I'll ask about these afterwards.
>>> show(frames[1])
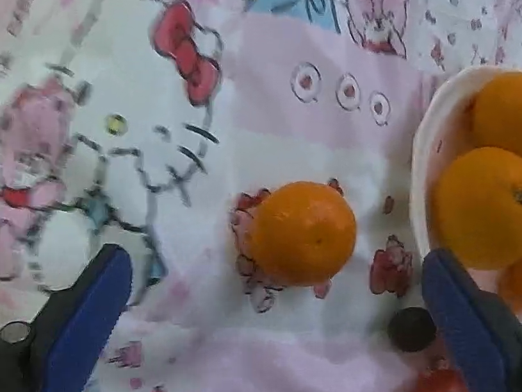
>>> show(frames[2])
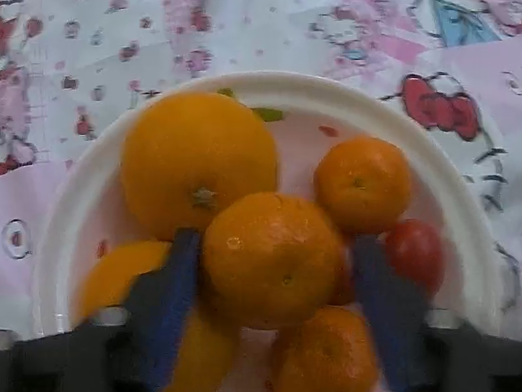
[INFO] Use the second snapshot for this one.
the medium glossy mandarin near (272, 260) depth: 3.9 in
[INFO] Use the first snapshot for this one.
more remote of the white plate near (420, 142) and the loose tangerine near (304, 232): the white plate
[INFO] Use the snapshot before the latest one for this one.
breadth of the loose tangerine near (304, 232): 1.7 in
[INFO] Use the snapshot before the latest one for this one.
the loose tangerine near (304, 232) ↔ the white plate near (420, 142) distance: 3.3 in
